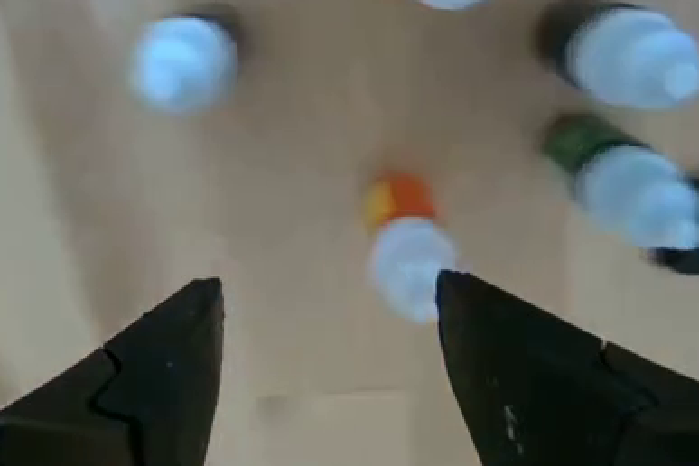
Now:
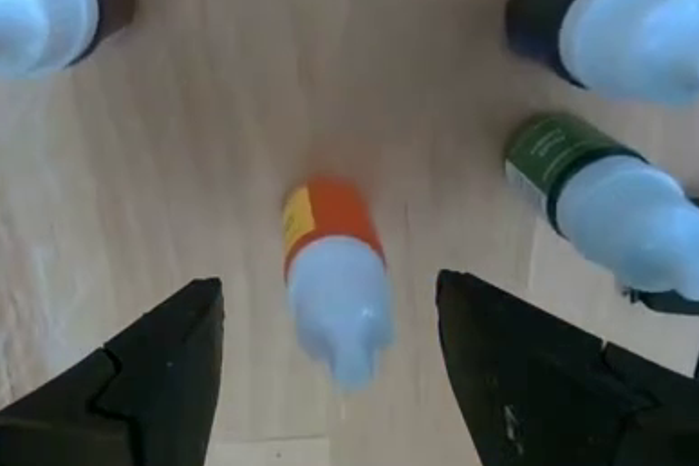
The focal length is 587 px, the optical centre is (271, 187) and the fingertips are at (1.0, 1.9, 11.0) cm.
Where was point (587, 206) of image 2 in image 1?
[601, 184]
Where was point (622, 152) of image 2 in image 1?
[628, 144]
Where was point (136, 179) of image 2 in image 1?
[248, 180]
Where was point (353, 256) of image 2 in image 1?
[419, 231]
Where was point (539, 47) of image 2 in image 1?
[555, 66]
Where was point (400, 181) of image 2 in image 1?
[458, 171]
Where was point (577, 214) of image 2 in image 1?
[594, 190]
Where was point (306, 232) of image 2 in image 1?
[383, 213]
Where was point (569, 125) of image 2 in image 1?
[588, 124]
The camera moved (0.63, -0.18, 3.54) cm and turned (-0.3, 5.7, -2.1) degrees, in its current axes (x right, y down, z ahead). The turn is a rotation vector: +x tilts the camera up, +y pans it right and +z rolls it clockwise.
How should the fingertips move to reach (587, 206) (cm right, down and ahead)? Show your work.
Same point in image 1: (601, 184)
Lens distortion: small
With the camera's turn undone = (601, 184) rotated by (0.3, -5.7, 2.1) degrees = (528, 192)
Shift in x = 528 - 587 = -59 px
Pixels from centre = 528 - 271 = 257 px
Depth = (focal length * move right - pixels from centre * move ahead) / shift = (587 * 0.63 - 257 * 3.54) / (-59) = (369.81 - 909.78) / (-59) = -539.97 / (-59) = 9.2 cm
Right of the camera = (x - centre x) * depth / focal length = (587 - 271) * 9.2 / 587 = 5.0 cm
Down from the camera = (y - centre y) * depth / focal length = (206 - 187) * 9.2 / 587 = 0.3 cm
Offset = (right, down, depth) - fingertips = (5.0, 0.3, 9.2) - (1.0, 1.9, 11.0) = (4.0, -1.6, -1.8) cm
Between the fingers? no
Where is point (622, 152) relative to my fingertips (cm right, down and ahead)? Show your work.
Same point in image 1: (628, 144)
Lens distortion: small
With the camera's turn undone = (628, 144) rotated by (0.3, -5.7, 2.1) degrees = (554, 155)
Shift in x = 554 - 622 = -68 px
Pixels from centre = 554 - 271 = 283 px
Depth = (focal length * move right - pixels from centre * move ahead) / shift = (587 * 0.63 - 283 * 3.54) / (-68) = (369.81 - 1001.82) / (-68) = -632.01 / (-68) = 9.3 cm
Right of the camera = (x - centre x) * depth / focal length = (622 - 271) * 9.3 / 587 = 5.6 cm
Down from the camera = (y - centre y) * depth / focal length = (152 - 187) * 9.3 / 587 = -0.6 cm
Offset = (right, down, depth) - fingertips = (5.6, -0.6, 9.3) - (1.0, 1.9, 11.0) = (4.6, -2.5, -1.7) cm
Between the fingers? no
